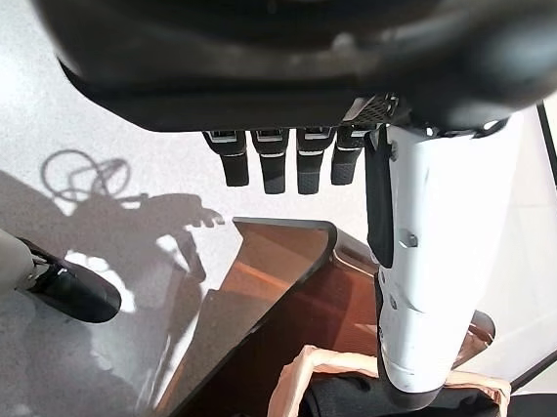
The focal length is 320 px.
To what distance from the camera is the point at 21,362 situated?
44.6 centimetres

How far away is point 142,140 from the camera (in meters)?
0.560

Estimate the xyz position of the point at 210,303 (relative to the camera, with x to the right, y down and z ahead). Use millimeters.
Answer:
(-123, 172, 573)

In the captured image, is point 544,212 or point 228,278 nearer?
point 228,278

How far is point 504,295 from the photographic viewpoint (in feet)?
3.447

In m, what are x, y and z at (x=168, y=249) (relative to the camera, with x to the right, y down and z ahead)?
(-0.191, 0.072, 0.554)

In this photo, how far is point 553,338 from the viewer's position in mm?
1173

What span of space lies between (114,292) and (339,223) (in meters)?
0.475

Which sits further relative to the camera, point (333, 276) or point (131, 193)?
point (131, 193)

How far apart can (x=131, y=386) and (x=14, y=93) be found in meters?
0.482

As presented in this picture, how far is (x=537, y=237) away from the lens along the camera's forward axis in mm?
1211

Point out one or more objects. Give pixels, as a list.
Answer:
- brown box [291, 267]

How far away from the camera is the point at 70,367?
47.1cm

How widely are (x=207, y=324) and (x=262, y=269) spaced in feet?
0.467

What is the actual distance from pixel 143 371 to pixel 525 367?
49.05 inches

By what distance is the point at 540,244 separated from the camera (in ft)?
3.976

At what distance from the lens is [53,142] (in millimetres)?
499

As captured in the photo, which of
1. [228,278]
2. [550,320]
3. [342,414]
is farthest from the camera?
[550,320]
